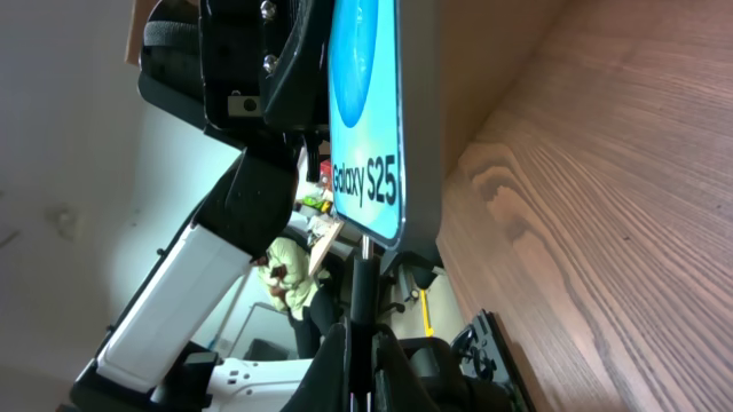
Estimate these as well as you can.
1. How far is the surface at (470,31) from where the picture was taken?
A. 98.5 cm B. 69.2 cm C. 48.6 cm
B
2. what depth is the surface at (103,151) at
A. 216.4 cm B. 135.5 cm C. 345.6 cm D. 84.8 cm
A
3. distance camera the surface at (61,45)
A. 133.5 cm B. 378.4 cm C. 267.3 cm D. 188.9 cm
D
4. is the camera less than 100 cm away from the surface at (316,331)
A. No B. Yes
A
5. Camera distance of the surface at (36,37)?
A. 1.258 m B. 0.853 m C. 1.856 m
C
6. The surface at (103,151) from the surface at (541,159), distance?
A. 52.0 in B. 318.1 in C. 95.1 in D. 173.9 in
C
